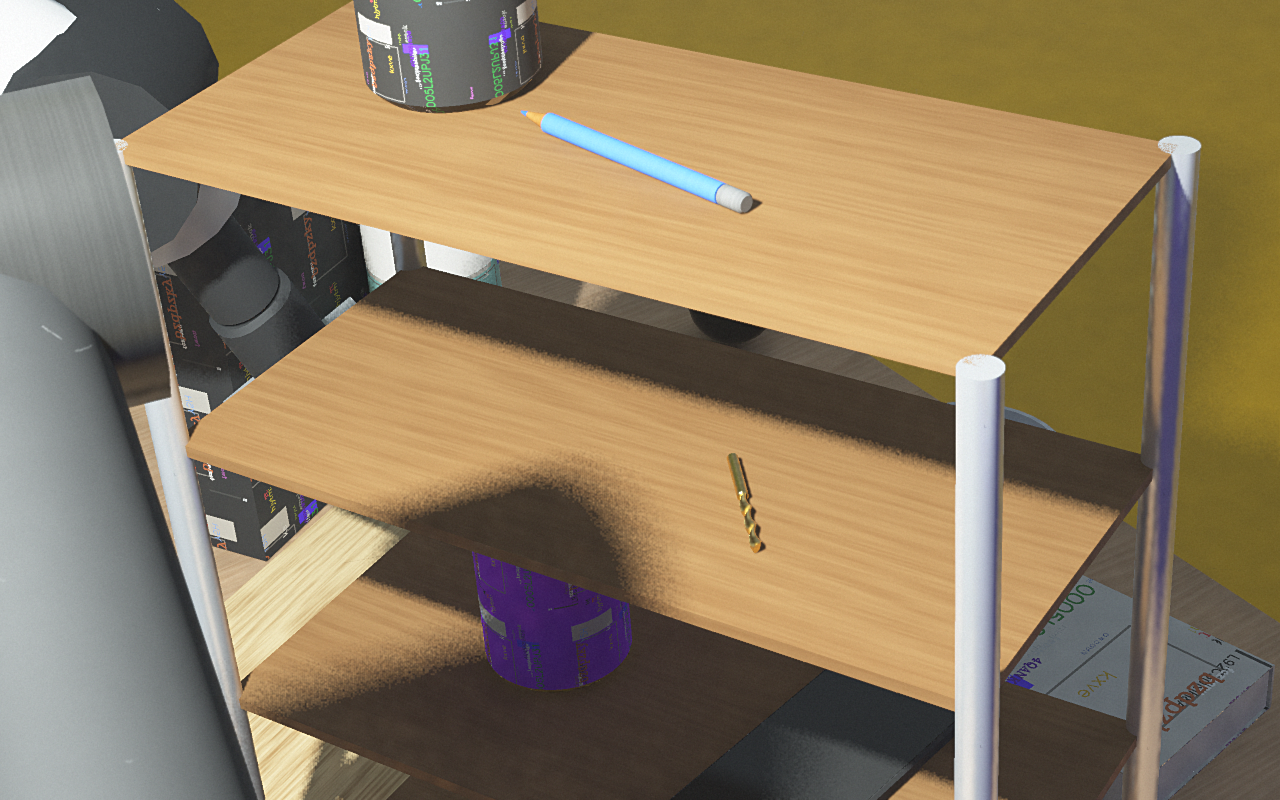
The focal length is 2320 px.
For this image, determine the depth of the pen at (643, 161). Seen from the camera, the pen at (643, 161) lies at a depth of 0.94 m.
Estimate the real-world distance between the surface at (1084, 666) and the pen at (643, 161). Straight-line distance, the surface at (1084, 666) to the pen at (643, 161): 0.53 m.
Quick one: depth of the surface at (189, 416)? The estimated depth of the surface at (189, 416) from the camera is 1.49 m.
